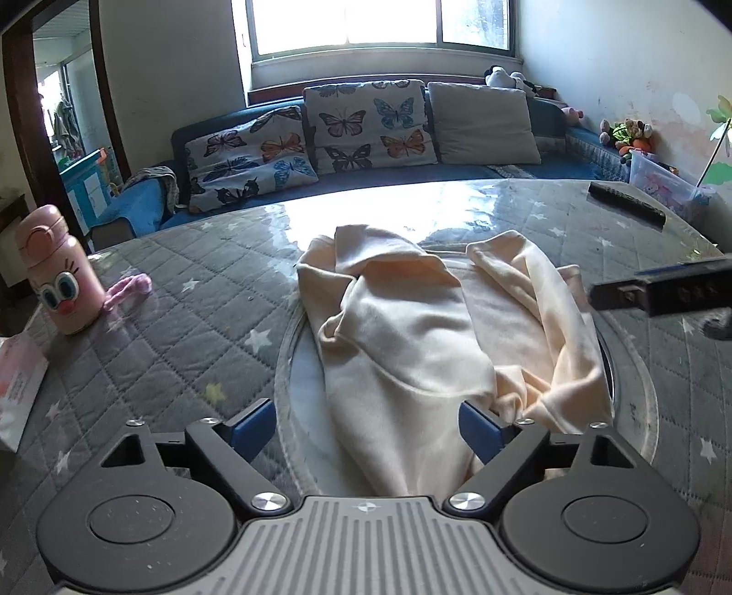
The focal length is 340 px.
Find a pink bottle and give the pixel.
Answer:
(57, 279)

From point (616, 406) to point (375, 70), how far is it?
253.0 cm

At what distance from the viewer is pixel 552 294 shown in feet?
0.800

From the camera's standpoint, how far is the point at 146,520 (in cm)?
4.6

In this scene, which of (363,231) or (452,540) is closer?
(452,540)

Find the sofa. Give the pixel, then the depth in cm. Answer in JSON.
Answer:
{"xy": [366, 179], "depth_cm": 143.0}

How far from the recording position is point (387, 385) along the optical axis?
0.214 meters

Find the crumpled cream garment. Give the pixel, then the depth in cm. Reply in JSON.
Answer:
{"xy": [412, 348], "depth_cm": 23.0}

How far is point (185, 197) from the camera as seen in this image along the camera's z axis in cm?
137.6

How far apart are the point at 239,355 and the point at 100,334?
197 mm

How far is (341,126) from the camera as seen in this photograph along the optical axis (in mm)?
1444

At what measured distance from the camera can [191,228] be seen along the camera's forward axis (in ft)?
1.509

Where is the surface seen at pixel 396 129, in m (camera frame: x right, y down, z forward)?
(0.136, -0.945, 1.479)

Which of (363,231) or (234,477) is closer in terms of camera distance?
(234,477)

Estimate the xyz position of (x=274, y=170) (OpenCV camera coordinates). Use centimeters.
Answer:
(-42.6, -68.1, 137.9)

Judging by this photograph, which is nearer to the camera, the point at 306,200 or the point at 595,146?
the point at 306,200

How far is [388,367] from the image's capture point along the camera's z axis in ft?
0.727

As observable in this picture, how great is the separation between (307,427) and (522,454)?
0.538 feet

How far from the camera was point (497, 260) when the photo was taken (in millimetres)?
328

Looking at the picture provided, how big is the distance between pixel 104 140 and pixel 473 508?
424.4cm
